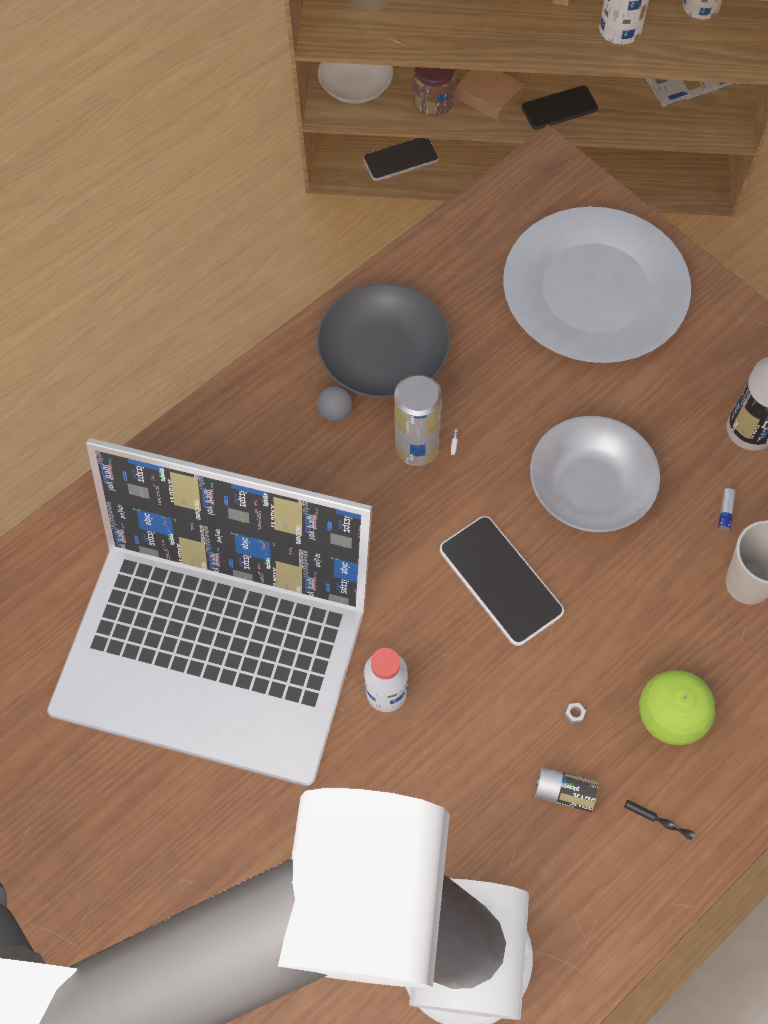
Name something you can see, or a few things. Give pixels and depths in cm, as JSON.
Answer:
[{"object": "can", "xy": [417, 419], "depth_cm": 134.2}, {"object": "bowl", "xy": [382, 338], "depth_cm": 152.4}]

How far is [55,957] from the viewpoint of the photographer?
4.042ft

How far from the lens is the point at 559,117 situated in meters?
2.361

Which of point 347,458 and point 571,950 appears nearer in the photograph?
point 571,950

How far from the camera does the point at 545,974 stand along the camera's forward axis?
1.219 m

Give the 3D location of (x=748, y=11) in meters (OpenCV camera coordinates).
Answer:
(0.673, -0.924, 2.229)

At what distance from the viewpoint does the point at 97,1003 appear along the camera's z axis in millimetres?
783

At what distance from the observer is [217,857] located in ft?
4.168

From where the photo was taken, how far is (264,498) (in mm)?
1248

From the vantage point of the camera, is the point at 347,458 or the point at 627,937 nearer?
the point at 627,937

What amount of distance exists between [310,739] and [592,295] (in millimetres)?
671

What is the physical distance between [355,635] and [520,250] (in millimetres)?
561

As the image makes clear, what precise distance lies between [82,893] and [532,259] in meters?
0.934

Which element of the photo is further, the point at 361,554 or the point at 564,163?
the point at 564,163

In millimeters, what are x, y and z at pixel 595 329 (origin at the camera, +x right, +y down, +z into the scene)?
(267, -230, 1525)

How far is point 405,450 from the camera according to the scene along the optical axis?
1420 mm

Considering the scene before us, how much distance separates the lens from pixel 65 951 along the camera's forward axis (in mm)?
1234

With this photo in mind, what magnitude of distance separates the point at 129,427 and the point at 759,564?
4.364ft
